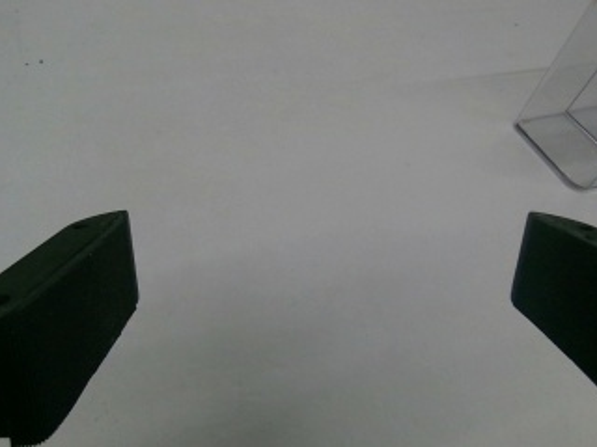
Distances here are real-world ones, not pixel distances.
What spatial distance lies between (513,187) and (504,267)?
5.5cm

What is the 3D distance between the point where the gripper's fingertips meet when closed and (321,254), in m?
0.068

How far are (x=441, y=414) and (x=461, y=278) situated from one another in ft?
0.198

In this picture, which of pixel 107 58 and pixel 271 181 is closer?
pixel 271 181

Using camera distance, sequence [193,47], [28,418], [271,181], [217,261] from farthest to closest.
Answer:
[193,47]
[271,181]
[217,261]
[28,418]

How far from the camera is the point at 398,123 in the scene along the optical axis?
239 mm

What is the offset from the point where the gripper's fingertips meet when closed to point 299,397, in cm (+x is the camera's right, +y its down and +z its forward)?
(-1.0, 5.6, 3.1)

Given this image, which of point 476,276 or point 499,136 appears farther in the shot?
point 499,136

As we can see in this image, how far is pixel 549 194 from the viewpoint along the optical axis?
215mm

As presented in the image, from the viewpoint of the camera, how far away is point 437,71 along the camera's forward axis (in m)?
0.276

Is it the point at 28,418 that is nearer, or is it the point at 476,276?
the point at 28,418

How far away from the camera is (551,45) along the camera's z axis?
31.2cm

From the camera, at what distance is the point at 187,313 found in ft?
0.517

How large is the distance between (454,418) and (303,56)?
0.747 ft

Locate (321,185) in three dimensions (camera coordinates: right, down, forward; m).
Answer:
(0.012, -0.019, 0.204)

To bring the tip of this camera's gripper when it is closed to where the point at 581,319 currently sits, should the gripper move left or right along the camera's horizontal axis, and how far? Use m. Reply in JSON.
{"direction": "right", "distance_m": 0.046}

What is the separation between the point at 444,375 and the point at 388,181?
0.322 feet

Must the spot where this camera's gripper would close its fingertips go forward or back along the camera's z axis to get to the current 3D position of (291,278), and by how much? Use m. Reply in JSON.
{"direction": "forward", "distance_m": 0.059}

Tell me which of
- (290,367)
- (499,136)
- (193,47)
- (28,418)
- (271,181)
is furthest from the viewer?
(193,47)

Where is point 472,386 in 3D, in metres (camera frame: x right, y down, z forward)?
(0.066, 0.062, 0.152)

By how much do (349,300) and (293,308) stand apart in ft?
0.078

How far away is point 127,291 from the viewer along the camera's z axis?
0.286 feet

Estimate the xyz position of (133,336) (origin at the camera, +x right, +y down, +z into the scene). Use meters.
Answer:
(-0.062, 0.042, 0.150)

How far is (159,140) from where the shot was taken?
21.1cm

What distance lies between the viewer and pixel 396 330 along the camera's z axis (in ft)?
0.532

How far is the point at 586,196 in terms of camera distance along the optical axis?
0.217 metres

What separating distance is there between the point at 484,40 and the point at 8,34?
1.088 feet
